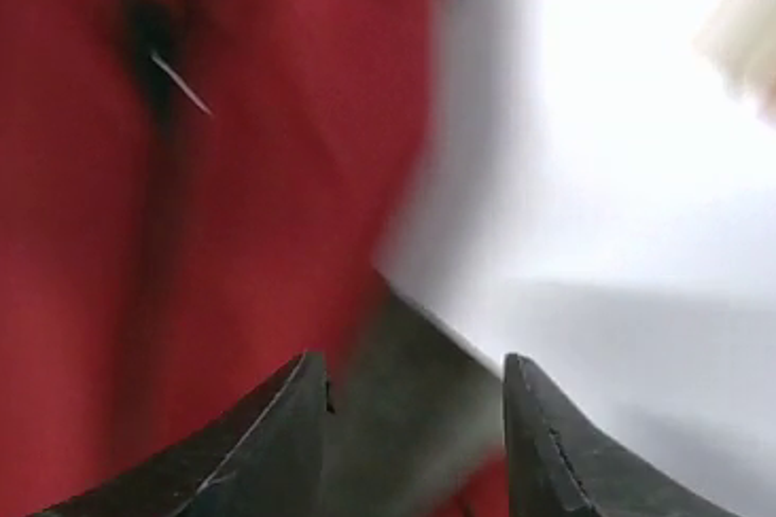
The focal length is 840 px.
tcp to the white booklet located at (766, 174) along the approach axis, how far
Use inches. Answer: Roughly 2.2 inches
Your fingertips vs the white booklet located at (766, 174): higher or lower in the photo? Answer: Lower
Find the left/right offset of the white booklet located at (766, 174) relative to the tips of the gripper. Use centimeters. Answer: 7.8 centimeters to the right
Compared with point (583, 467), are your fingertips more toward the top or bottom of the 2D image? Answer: Top
